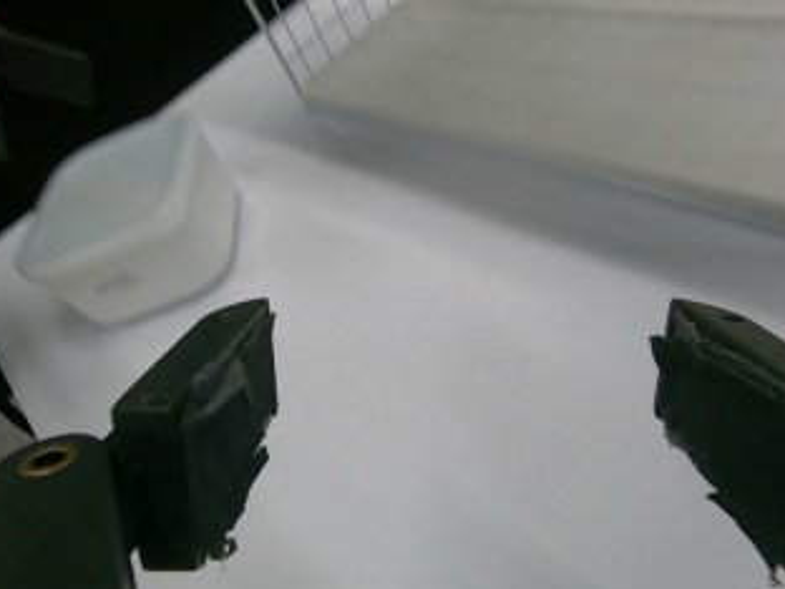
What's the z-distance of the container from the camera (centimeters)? 29.5 centimeters from the camera.
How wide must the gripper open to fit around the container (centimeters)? Maybe 13.2 centimeters.
